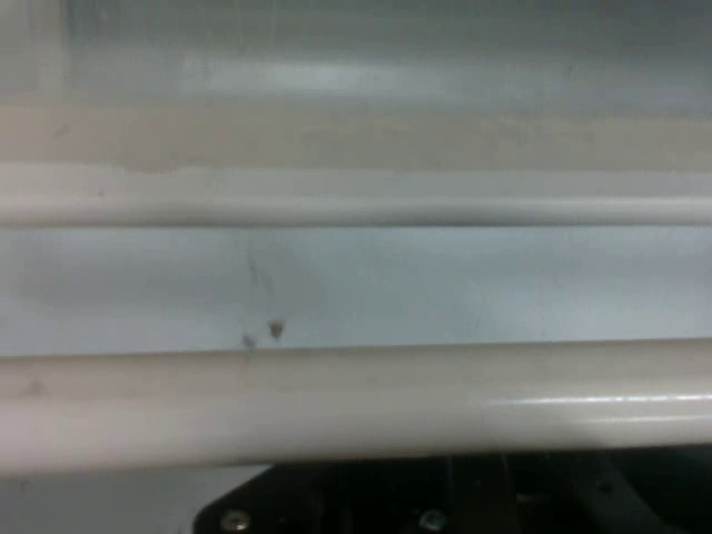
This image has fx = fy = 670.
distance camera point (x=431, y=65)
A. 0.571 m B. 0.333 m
B.
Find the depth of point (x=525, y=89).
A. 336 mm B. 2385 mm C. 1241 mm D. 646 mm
A.
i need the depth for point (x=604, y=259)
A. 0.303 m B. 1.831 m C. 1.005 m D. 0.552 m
A.
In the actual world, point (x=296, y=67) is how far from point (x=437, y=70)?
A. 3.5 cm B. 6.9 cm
B.
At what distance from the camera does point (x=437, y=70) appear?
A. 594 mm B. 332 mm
B.
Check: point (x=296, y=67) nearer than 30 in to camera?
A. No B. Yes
B.
